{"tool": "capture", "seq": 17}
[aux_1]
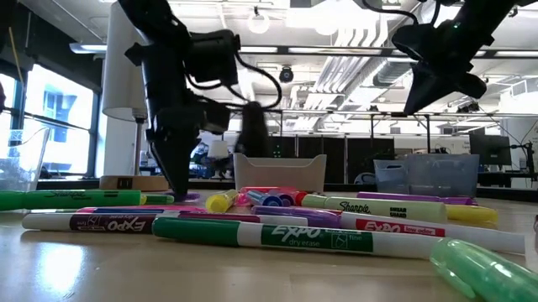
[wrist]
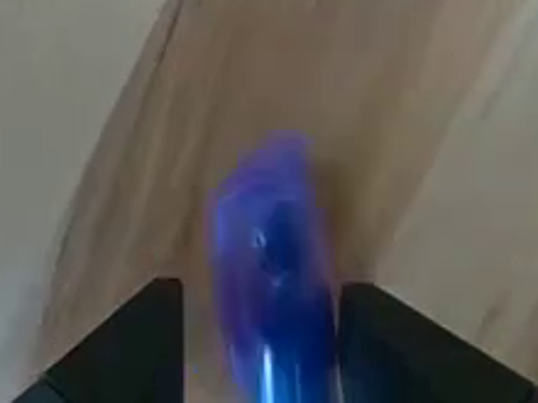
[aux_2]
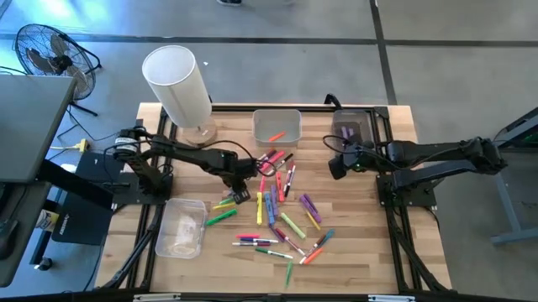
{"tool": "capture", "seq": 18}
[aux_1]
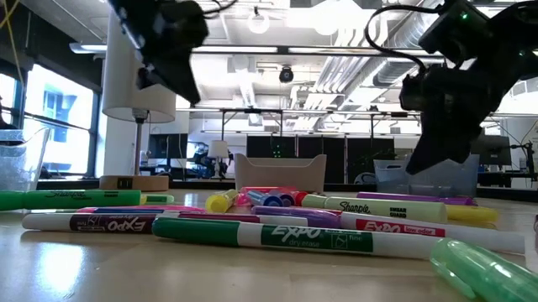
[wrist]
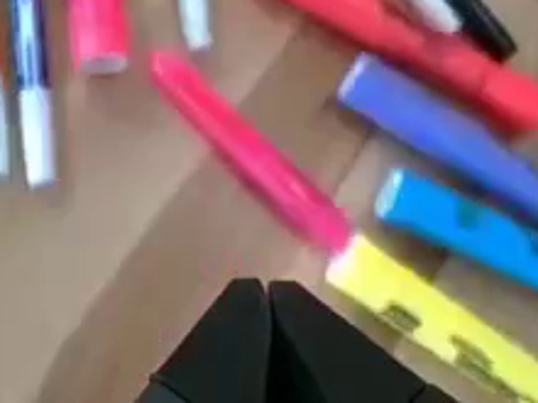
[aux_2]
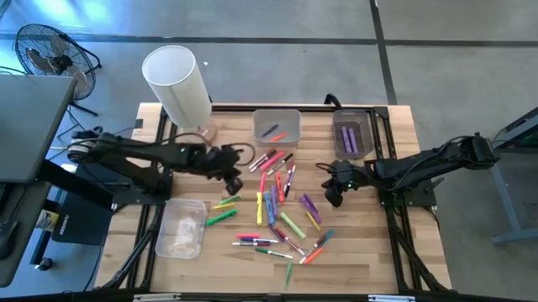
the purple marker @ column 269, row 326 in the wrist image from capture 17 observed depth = 107 millimetres
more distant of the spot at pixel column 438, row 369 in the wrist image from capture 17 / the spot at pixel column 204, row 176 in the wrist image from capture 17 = The spot at pixel column 204, row 176 in the wrist image from capture 17
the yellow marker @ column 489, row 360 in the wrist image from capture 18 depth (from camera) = 256 millimetres
